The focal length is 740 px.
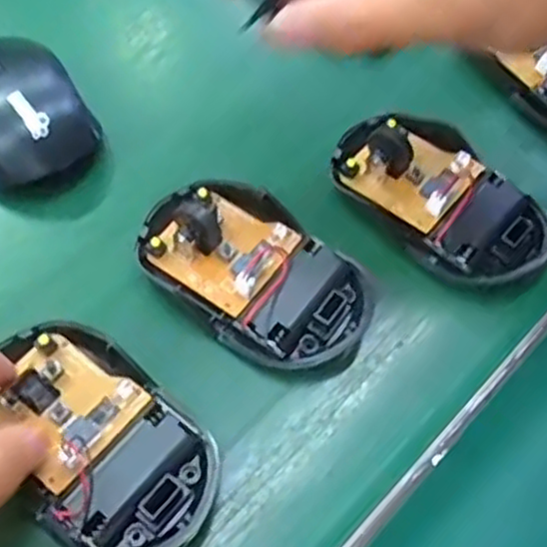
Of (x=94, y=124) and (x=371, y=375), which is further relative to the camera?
(x=94, y=124)

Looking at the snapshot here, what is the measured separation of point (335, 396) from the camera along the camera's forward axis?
10.71 inches

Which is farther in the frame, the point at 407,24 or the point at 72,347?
the point at 72,347

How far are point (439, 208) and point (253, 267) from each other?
8.2 centimetres

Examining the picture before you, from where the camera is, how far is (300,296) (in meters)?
0.28

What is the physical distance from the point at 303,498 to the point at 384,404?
0.155 ft

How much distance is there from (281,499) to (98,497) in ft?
0.20

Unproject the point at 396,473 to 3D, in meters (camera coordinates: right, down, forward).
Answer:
(0.045, 0.074, 0.269)

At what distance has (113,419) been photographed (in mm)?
257

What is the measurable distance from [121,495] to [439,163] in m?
0.19

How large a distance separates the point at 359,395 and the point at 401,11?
13.4cm

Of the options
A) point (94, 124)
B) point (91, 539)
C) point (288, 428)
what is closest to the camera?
point (91, 539)

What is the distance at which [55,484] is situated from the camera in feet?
0.81

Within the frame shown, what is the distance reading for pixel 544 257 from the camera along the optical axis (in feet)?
0.96

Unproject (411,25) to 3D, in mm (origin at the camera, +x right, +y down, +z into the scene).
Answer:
(44, -79, 236)

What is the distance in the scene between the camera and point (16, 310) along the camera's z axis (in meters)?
0.29

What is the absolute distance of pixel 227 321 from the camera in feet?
0.91

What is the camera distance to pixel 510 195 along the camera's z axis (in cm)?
30.7

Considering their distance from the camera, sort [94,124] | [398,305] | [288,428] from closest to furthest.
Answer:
1. [288,428]
2. [398,305]
3. [94,124]

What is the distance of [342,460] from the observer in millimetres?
261

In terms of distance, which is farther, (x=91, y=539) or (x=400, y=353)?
(x=400, y=353)

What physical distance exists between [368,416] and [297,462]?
3.2 centimetres

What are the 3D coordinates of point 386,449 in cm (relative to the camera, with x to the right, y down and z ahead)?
(4.2, 6.5, 26.9)
